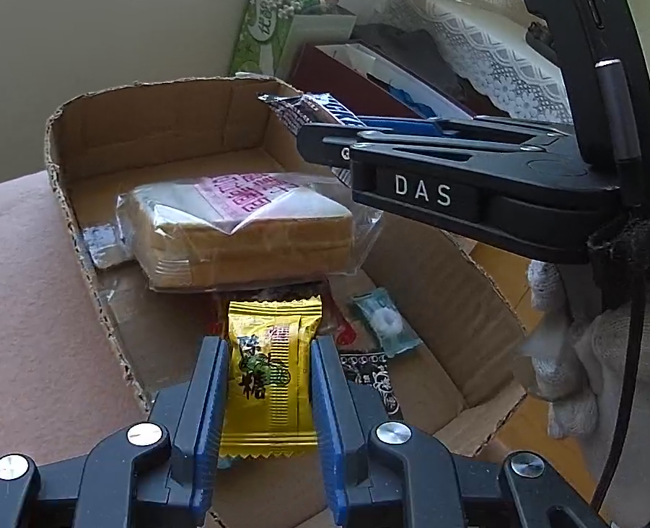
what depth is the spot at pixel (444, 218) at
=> 11.6 cm
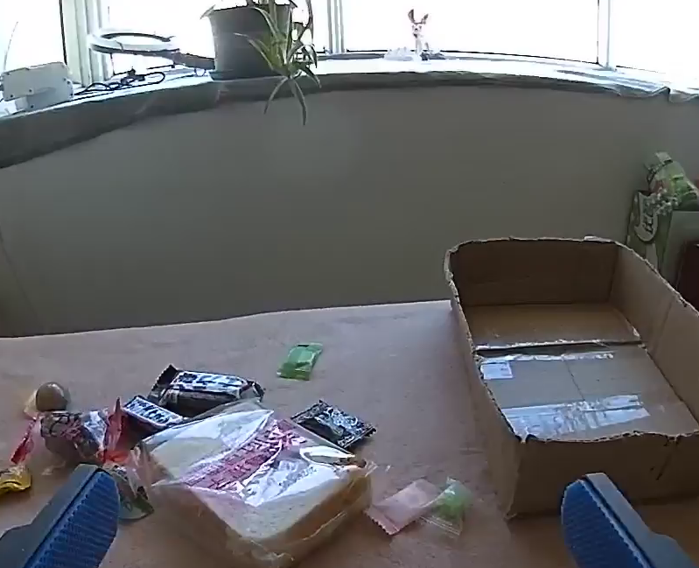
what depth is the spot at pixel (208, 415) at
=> 31.1 cm
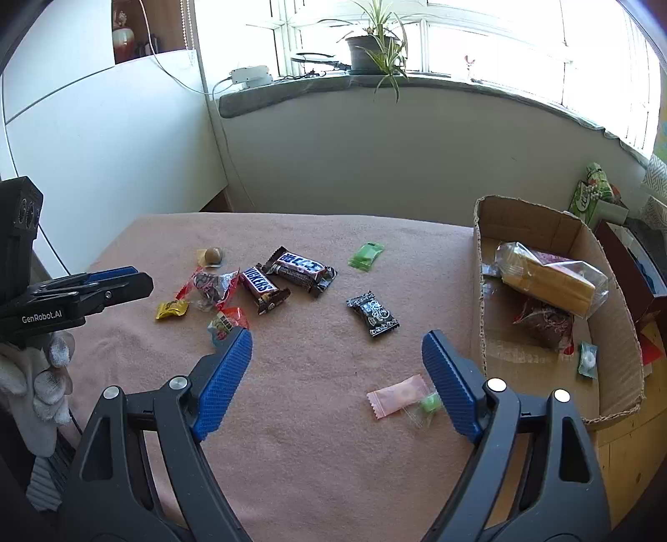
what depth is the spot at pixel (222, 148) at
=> 73.7 cm
